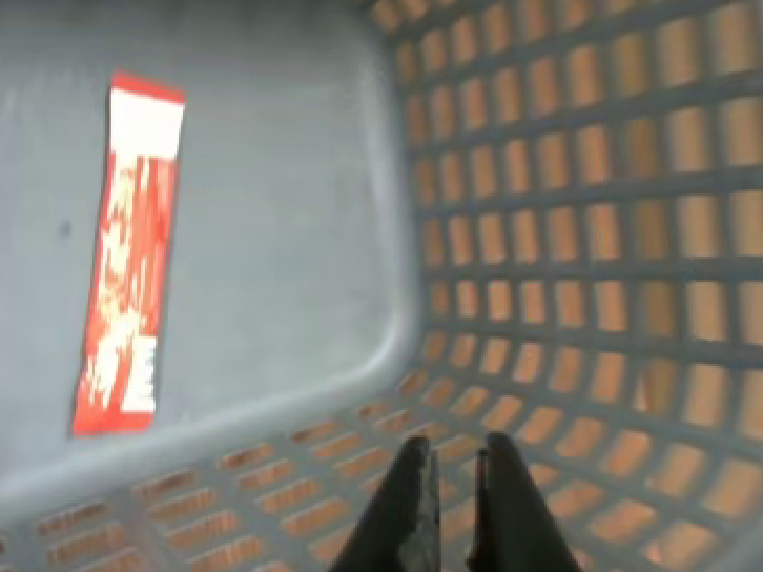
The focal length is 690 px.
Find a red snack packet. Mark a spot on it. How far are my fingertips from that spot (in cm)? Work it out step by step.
Where the fingertips would meet: pixel (455, 473), depth: about 9.5 cm
Red snack packet: pixel (116, 387), depth: about 30.3 cm
Forward = object depth - fingertip depth = 30.3 - 9.5 = 20.8 cm
Right of the fingertips: about -15.3 cm
Down from the fingertips: about 3.6 cm
Straight-line distance = sqrt(forward^2 + right^2 + down^2) = sqrt(20.8^2 + (-15.3)^2 + 3.6^2) = 26.1 cm
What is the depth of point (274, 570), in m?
0.25
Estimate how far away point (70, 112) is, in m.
0.30
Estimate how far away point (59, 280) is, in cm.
29.1
